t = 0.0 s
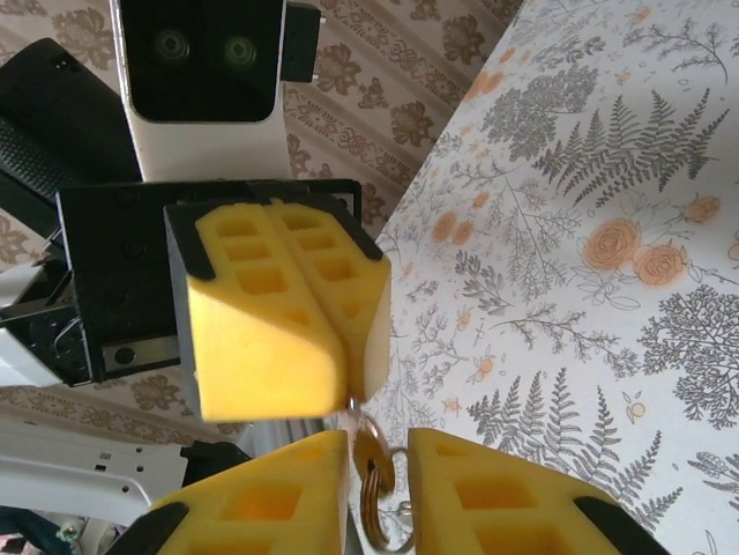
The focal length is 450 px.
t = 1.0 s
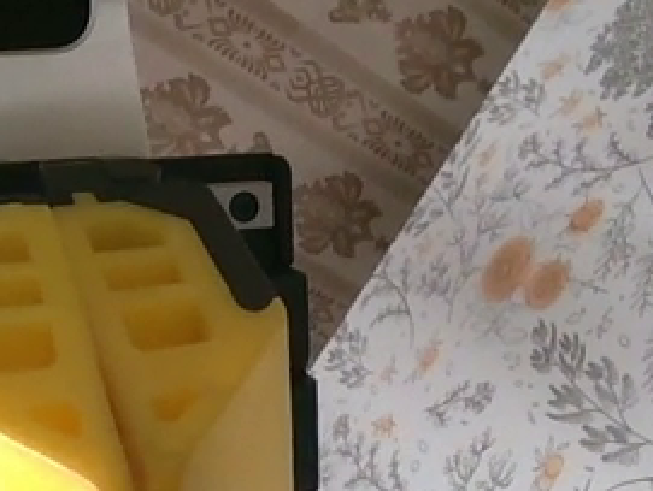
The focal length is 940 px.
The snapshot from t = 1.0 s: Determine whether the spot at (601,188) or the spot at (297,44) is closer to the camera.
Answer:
the spot at (601,188)
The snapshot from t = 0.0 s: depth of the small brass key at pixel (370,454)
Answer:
around 9.0 centimetres
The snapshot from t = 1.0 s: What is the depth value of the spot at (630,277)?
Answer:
around 42.8 centimetres
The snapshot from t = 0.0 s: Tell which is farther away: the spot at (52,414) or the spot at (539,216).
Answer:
the spot at (52,414)
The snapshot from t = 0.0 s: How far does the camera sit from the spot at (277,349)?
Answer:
around 9.0 centimetres
